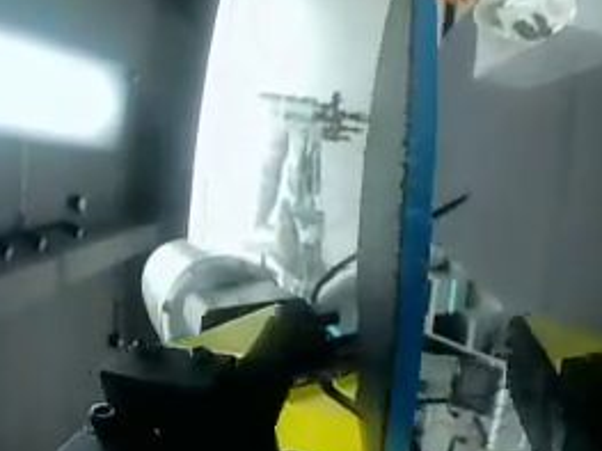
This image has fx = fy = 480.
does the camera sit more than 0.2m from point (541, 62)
Yes
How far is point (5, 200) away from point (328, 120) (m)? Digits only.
2.4
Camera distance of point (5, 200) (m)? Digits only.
2.8
